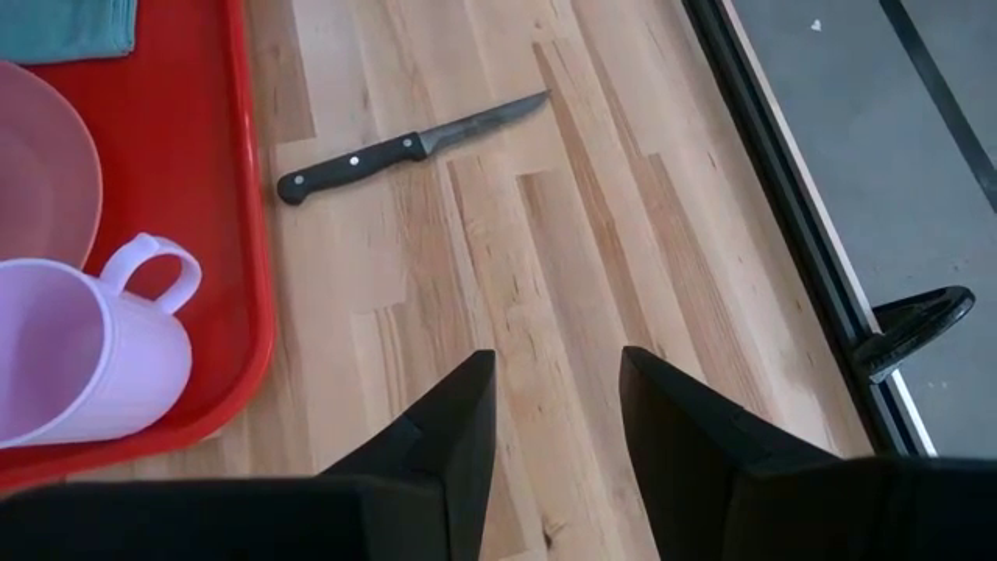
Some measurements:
(1) Would the NumPy slice img[:, img.shape[1] // 2:] include the mug?
Solution: no
(2) Would the mug be right of centre in a horizontally flipped copy of this image?
Solution: yes
